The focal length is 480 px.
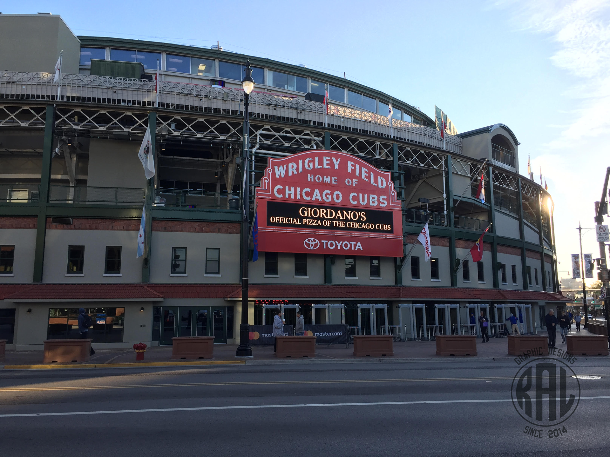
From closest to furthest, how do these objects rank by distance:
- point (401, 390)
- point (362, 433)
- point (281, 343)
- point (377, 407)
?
point (362, 433), point (377, 407), point (401, 390), point (281, 343)

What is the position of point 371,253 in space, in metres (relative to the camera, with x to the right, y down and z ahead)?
(4.31, 1.64, 30.77)

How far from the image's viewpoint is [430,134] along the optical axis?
36469 mm

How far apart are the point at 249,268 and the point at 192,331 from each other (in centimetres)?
489

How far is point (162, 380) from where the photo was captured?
44.2ft

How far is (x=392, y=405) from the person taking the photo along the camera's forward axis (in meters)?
9.64

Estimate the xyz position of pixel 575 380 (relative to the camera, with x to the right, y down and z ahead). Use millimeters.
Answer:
(7465, 4218, 13125)

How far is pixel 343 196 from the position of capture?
99.2 ft

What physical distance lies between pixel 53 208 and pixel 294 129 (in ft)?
49.9

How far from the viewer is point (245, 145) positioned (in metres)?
21.1

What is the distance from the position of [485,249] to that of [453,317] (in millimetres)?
7421

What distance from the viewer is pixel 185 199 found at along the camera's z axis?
28.6m

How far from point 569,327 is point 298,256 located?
65.2ft

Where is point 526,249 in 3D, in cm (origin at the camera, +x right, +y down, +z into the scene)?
(2042, 197, 4372)

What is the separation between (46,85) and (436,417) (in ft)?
91.8

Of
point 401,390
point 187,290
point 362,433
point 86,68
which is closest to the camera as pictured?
point 362,433

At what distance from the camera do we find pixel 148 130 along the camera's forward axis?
82.4 ft

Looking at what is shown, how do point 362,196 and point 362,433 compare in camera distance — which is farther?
point 362,196

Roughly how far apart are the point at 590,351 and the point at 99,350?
77.6 feet

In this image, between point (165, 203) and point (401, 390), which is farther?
point (165, 203)

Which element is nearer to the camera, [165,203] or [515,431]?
[515,431]

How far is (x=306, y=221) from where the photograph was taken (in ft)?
95.3

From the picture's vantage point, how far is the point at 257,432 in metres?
7.56
